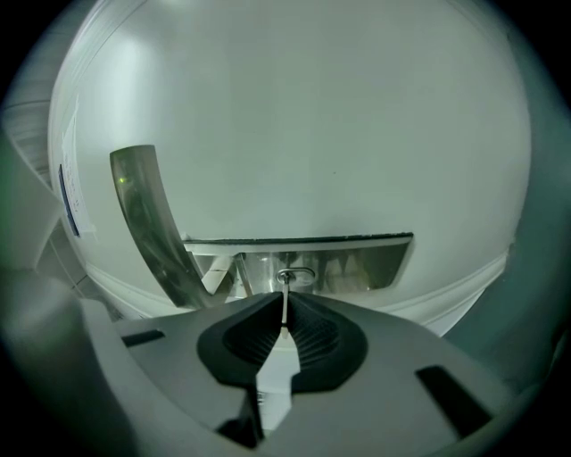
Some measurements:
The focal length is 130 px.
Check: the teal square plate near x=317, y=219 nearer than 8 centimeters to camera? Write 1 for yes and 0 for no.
Not found.
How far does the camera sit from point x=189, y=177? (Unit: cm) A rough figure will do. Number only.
12
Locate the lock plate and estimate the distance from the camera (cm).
x=366, y=259, 14 centimeters
